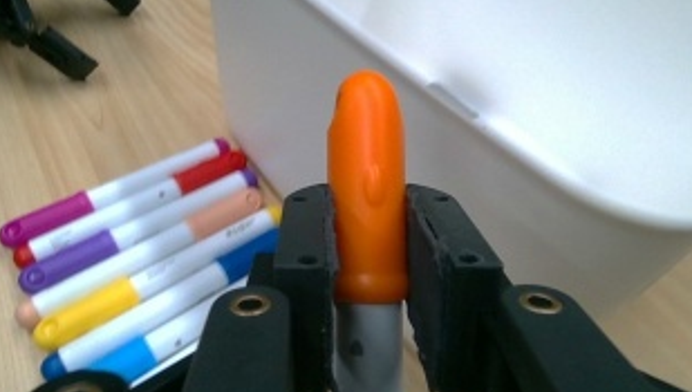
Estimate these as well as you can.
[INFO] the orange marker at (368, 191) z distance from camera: 10.1cm
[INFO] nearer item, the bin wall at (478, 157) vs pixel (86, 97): the bin wall at (478, 157)
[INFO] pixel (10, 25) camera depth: 30.3cm
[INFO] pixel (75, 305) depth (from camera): 22.3cm
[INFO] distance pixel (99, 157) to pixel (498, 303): 29.5cm
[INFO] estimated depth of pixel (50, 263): 23.5cm
